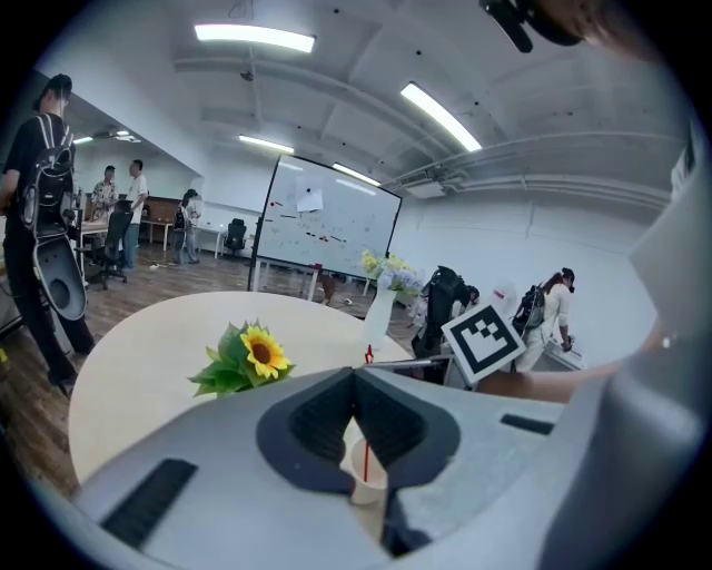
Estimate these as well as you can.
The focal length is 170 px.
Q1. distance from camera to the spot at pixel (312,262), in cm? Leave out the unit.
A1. 141.7

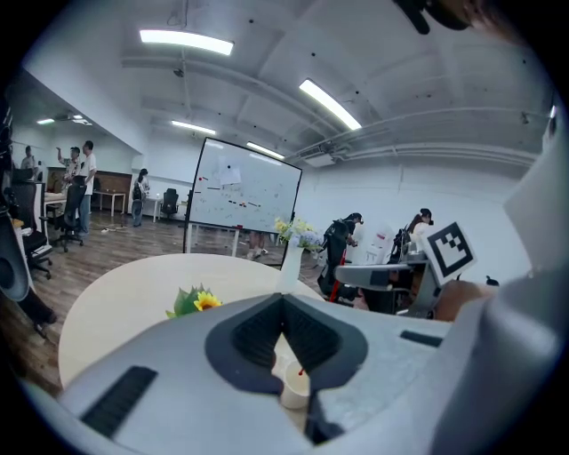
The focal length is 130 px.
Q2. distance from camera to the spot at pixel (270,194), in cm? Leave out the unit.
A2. 151.9

